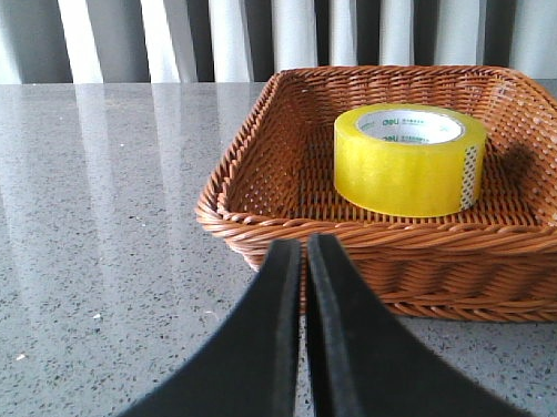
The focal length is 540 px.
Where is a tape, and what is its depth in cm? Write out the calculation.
Pixel: (408, 159)
Endpoints: (334, 157), (481, 163)
Span in pixels = √((481 − 334)² + (163 − 157)²) = 147 px
Physical span ≈ 10.5 cm
Depth = focal length × physical span / span in pixels = 540 × 10.5 / 147 = 38.6 cm
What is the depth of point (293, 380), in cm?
8.0
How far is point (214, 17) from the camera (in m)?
0.77
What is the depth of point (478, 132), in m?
0.39
